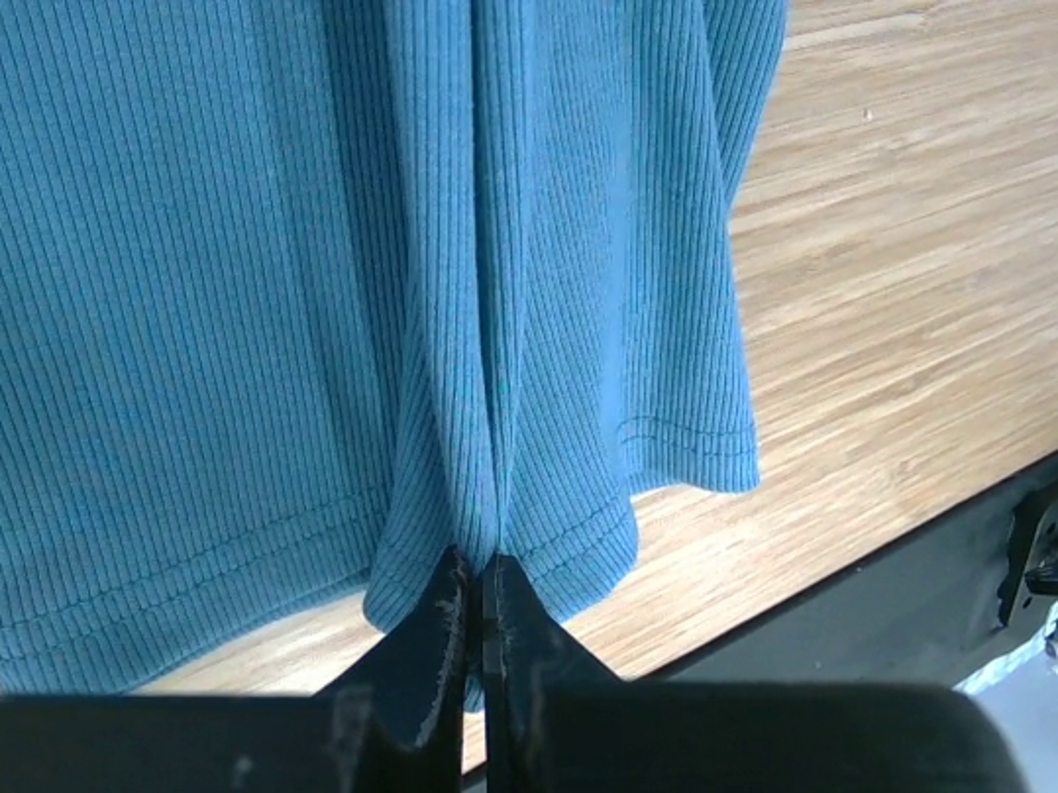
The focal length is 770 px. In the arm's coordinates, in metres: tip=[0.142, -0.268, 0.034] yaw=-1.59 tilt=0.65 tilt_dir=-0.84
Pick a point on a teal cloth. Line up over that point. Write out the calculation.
Teal cloth: pixel (267, 303)
Where the gripper would land: (460, 549)
Offset right in the picture: about -0.028 m
Offset up in the picture: about 0.049 m
Picture right, in the arm's axes = (cos(yaw), sin(yaw)) = (cos(-1.59), sin(-1.59)) = (-0.019, -1.000)
Picture up, in the arm's axes = (-sin(yaw), cos(yaw)) = (1.000, -0.019)
Move = offset right * picture right + offset up * picture up = -0.028 * (-0.019, -1.000) + 0.049 * (1.000, -0.019) = (0.050, 0.027) m
New position = tip + move = (0.142, -0.268) + (0.050, 0.027) = (0.192, -0.241) m
Distance to move = sqrt(0.050^2 + 0.027^2) = 0.057 m
Already lined up (within 0.02 m)? 0.057 >= 0.02, so no
